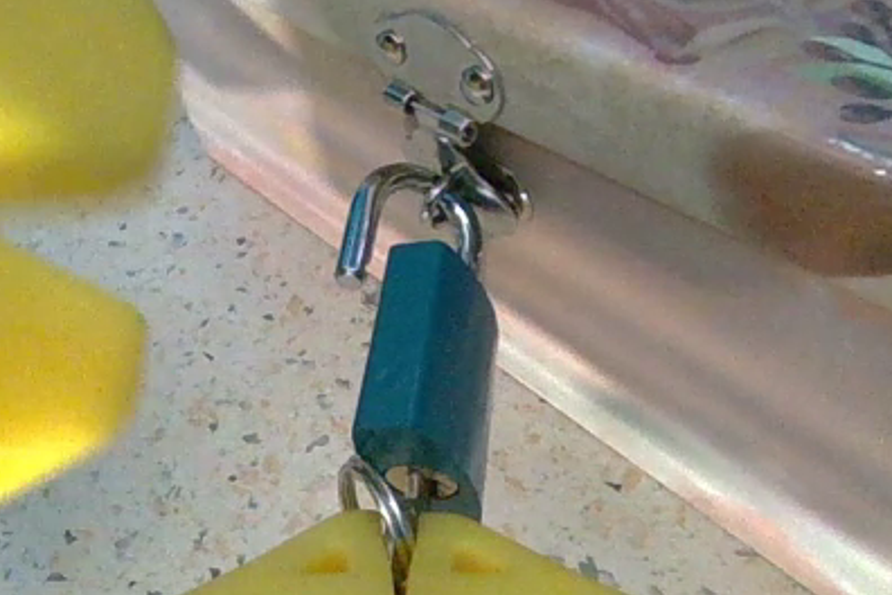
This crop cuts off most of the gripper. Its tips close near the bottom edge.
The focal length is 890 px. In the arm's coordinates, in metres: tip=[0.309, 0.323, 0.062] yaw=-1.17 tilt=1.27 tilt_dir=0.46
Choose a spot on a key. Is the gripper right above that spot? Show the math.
Key: pixel (377, 505)
Spot straight below the gripper: (403, 566)
Gap right in the picture ~ -0.002 m
Gap up in the picture ~ 0.003 m
Picture right, in the arm's axes = (cos(yaw), sin(yaw)) = (cos(-1.17), sin(-1.17)) = (0.390, -0.921)
Picture up, in the arm's axes = (-sin(yaw), cos(yaw)) = (0.921, 0.390)
Move = gap right * picture right + gap up * picture up = -0.002 * (0.390, -0.921) + 0.003 * (0.921, 0.390) = (0.002, 0.003) m
Goal = tip + move = (0.309, 0.323) + (0.002, 0.003) = (0.311, 0.326) m
Distance to move = sqrt(0.002**2 + 0.003**2) = 0.004 m
Lined up (within 0.02 m)? 0.004 < 0.02, so yes
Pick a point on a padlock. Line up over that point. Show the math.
Padlock: pixel (426, 348)
Spot straight below the gripper: (403, 566)
Gap right in the picture ~ 0.006 m
Gap up in the picture ~ 0.018 m
Picture right, in the arm's axes = (cos(yaw), sin(yaw)) = (cos(-1.17), sin(-1.17)) = (0.390, -0.921)
Picture up, in the arm's axes = (-sin(yaw), cos(yaw)) = (0.921, 0.390)
Move = gap right * picture right + gap up * picture up = 0.006 * (0.390, -0.921) + 0.018 * (0.921, 0.390) = (0.019, 0.001) m
Goal = tip + move = (0.309, 0.323) + (0.019, 0.001) = (0.328, 0.324) m
Distance to move = sqrt(0.019**2 + 0.001**2) = 0.019 m
Already lined up (within 0.02 m)? 0.019 < 0.02, so yes
